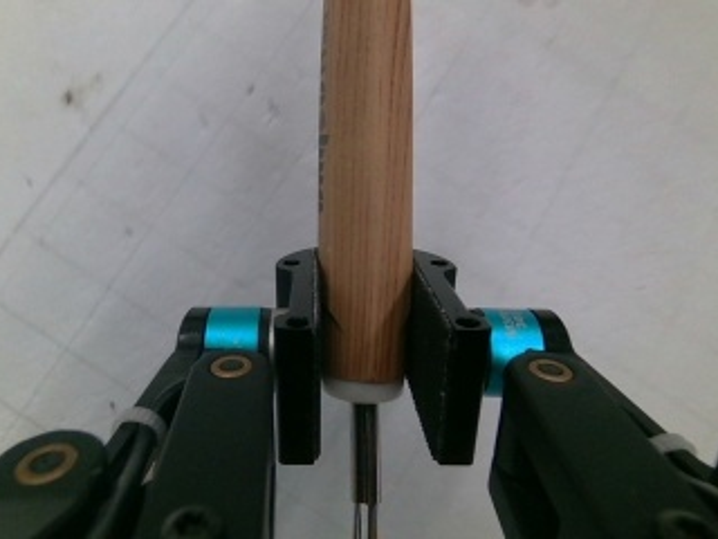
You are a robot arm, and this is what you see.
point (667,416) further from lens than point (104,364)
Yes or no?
Yes

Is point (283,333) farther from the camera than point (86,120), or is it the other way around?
point (86,120)

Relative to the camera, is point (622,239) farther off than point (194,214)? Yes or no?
Yes

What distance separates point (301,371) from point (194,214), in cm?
7.8

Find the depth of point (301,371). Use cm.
7.4

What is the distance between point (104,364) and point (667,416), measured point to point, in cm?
15.9

